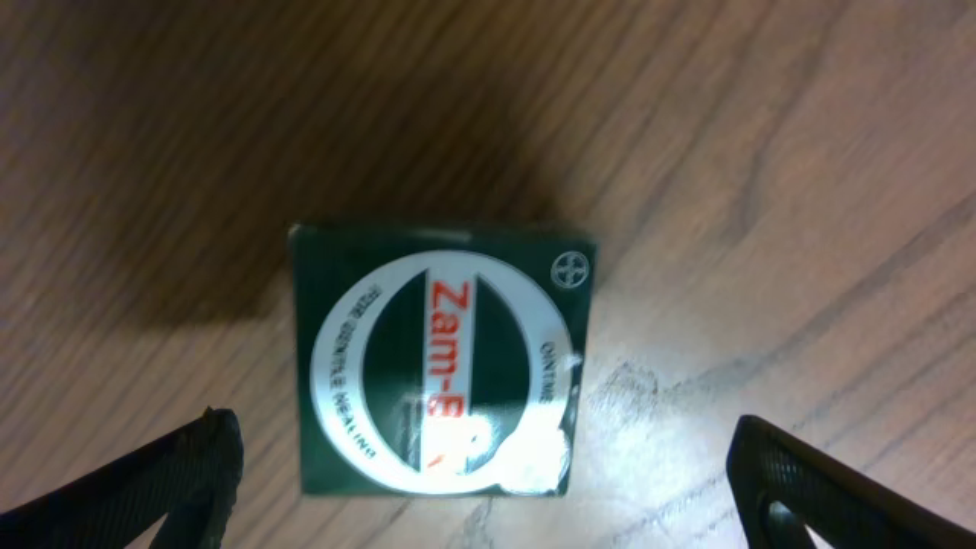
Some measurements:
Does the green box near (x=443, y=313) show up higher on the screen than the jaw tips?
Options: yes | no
yes

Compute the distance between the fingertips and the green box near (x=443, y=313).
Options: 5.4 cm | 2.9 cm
2.9 cm

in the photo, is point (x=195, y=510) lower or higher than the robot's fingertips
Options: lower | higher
lower

